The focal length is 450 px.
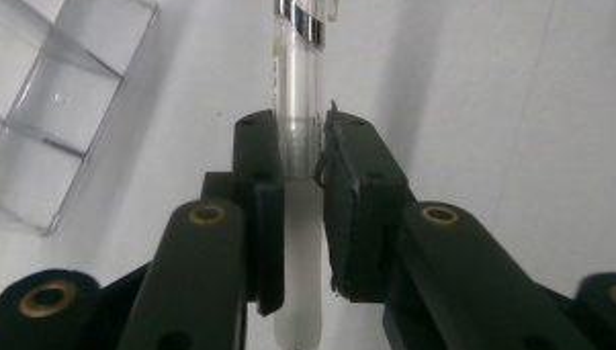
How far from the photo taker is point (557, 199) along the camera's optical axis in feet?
0.54

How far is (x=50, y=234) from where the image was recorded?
197 millimetres

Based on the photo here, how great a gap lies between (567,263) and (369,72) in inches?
3.96

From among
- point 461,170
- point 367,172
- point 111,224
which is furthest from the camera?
point 111,224

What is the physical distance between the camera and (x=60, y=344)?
53mm

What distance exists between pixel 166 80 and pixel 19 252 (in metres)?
0.11

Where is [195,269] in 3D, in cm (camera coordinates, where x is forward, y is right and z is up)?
(6.5, -1.7, -1.4)

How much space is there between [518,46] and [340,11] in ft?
0.24

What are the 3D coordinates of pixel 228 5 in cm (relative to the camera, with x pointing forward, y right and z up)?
(20.8, -3.8, 7.9)

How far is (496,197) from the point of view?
0.550ft

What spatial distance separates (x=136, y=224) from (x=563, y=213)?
0.550ft

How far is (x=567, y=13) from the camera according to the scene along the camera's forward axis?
179 millimetres

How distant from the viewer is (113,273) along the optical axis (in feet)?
0.61

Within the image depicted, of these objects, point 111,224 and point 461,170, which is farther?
point 111,224

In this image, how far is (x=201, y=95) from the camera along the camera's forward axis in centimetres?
19.9

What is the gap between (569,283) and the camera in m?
0.16

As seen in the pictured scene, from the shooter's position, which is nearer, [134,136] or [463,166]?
[463,166]

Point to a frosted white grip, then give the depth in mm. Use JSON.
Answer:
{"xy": [301, 258], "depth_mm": 97}
